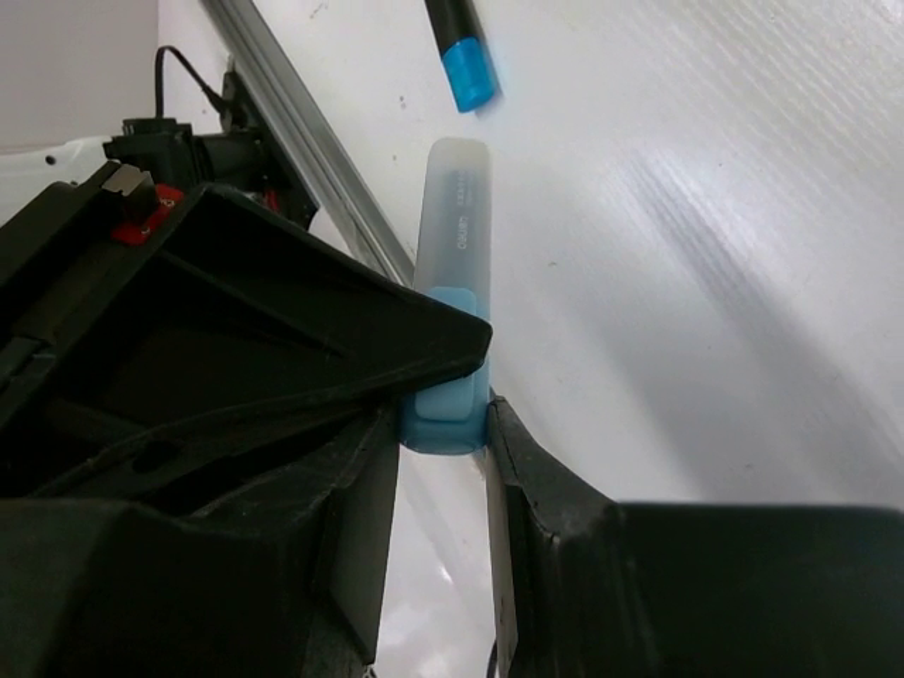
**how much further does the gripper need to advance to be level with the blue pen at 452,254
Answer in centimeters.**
3.8 cm

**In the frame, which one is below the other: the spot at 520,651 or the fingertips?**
the spot at 520,651

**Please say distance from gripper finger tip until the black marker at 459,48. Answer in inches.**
9.5 in

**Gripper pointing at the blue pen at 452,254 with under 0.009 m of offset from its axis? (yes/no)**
no

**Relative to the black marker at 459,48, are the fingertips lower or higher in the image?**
lower

